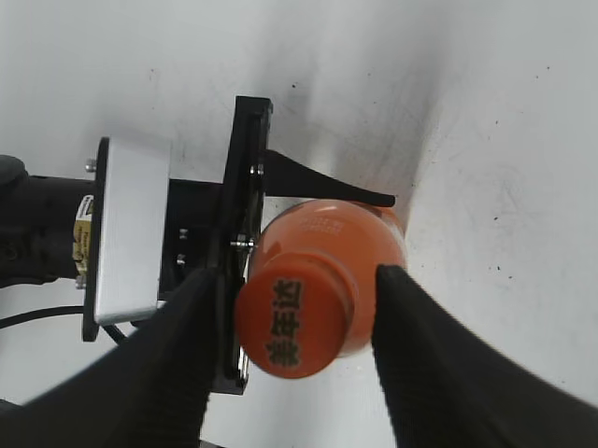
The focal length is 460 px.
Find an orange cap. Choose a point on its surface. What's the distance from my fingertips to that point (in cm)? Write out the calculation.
Where the fingertips would meet: at (296, 303), depth ≈ 12.1 cm
Orange cap: at (291, 315), depth ≈ 11.2 cm
Ahead = object depth - fingertip depth = 11.2 - 12.1 = -0.9 cm
Right of the fingertips ≈ -0.1 cm
Down from the fingertips ≈ 0.1 cm
Distance = √(ahead² + right² + down²) = √((-0.9)² + (-0.1)² + 0.1²) = 0.9 cm
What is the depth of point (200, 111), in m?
0.374
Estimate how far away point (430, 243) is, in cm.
33.8
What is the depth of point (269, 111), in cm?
25.9
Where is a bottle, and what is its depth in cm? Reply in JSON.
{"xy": [306, 302], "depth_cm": 11.2}
